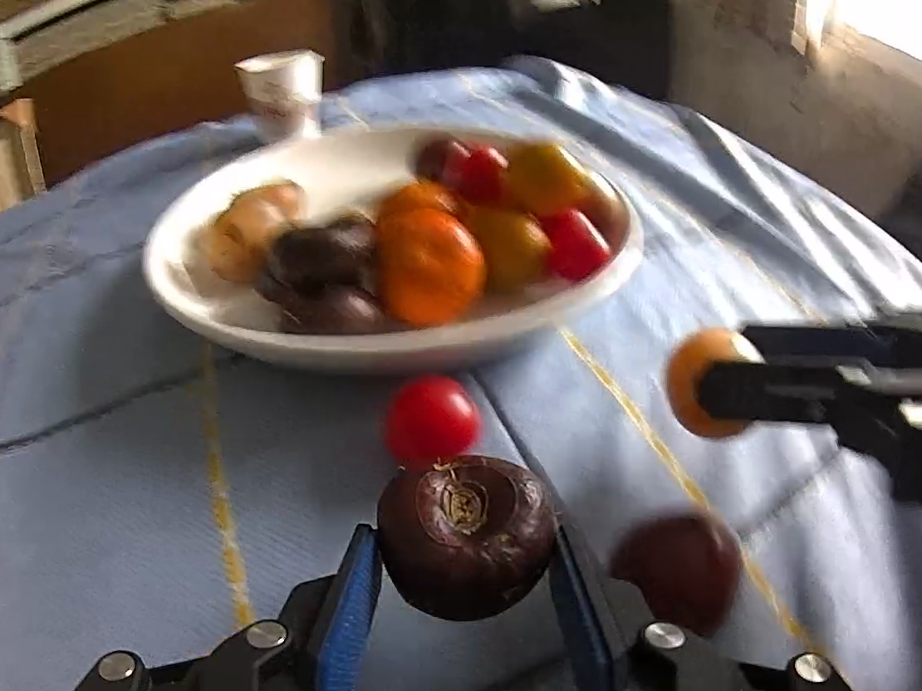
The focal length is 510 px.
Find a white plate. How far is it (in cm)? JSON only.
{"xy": [348, 168], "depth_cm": 32.3}
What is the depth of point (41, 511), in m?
0.16
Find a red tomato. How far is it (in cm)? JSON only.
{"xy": [431, 423], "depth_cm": 16.1}
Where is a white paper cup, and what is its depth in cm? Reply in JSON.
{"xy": [284, 85], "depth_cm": 36.5}
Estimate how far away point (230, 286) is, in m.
0.23
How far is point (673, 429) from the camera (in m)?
0.19
